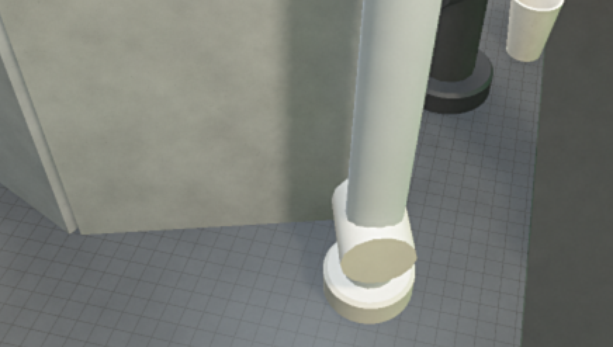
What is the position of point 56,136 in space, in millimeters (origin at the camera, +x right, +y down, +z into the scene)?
(-221, -33, 686)

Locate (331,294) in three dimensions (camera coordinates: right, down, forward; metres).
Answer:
(0.024, 0.114, 0.710)

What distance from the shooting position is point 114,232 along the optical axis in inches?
31.24

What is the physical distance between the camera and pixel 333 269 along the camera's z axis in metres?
0.72

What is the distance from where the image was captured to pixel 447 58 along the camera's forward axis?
0.87 metres

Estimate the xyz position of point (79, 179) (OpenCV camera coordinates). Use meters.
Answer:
(-0.214, 0.005, 0.729)

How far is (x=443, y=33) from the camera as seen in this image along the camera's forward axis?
84.5 centimetres

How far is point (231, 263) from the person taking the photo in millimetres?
766

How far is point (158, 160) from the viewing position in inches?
28.22

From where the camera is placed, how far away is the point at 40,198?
780 millimetres

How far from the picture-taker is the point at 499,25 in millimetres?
1027

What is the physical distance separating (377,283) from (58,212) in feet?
1.07

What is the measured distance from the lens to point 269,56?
2.065ft
